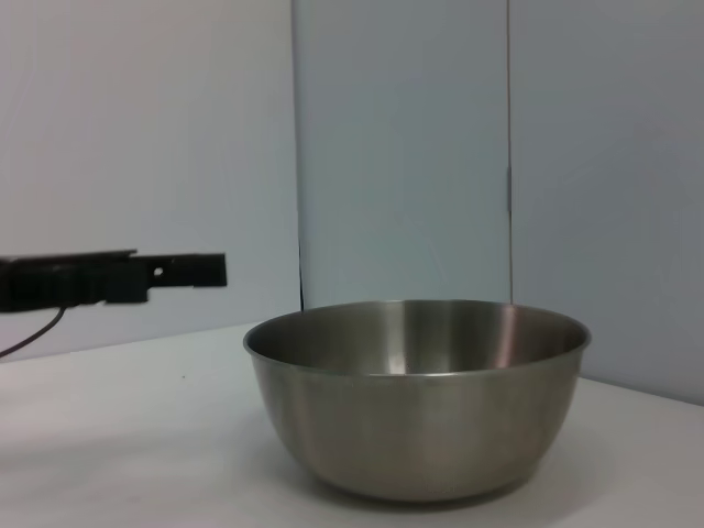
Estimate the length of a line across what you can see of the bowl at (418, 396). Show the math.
Actual size: about 17.9 cm
Edge pixels: (264, 401), (570, 401)
Size in the image = 570 - 264 = 306 px
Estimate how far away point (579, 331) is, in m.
0.423
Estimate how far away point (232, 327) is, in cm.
92.1
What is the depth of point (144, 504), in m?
0.406
